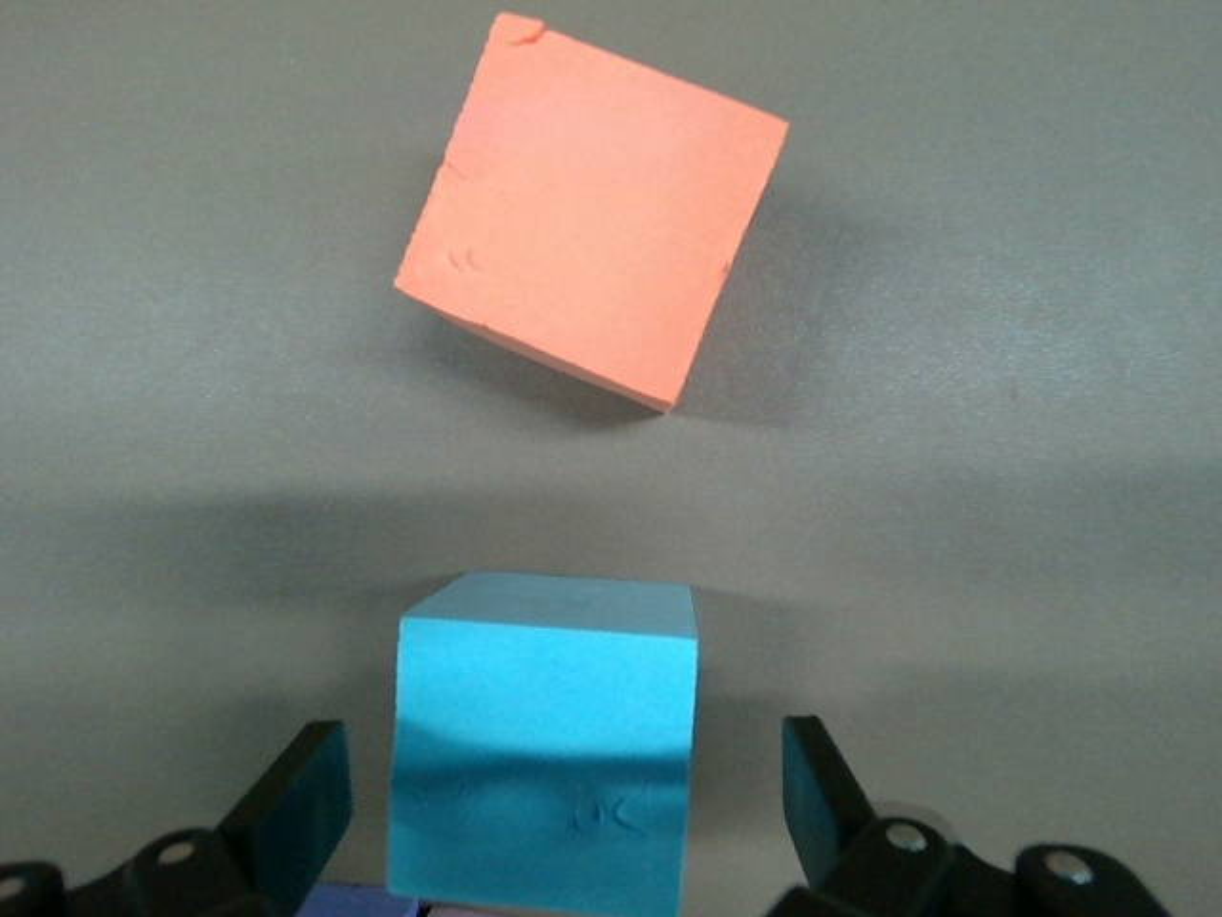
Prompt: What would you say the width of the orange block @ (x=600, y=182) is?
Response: I'd put it at 61 mm.

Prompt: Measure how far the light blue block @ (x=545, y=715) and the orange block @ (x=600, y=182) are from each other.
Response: Estimated: 106 mm.

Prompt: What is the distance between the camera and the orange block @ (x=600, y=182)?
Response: Looks like 144 mm.

